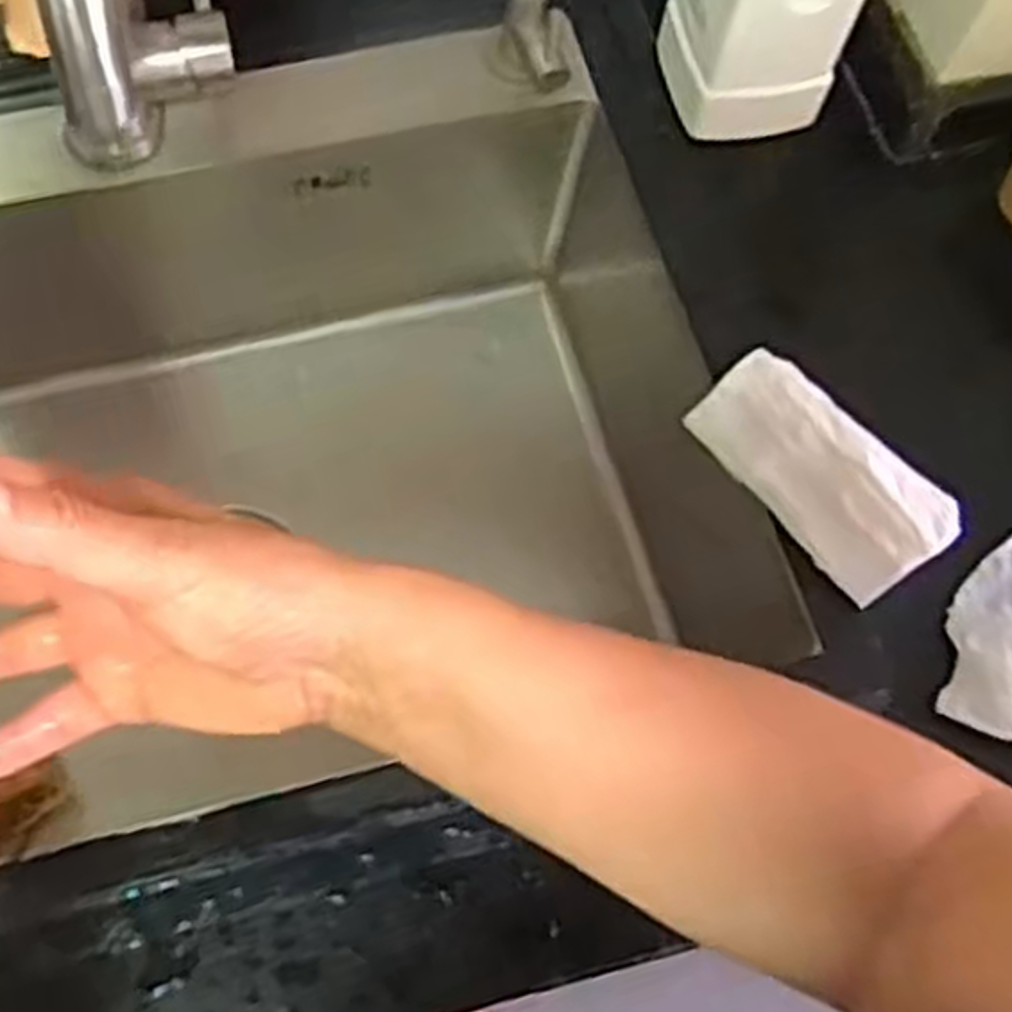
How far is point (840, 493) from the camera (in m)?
0.603
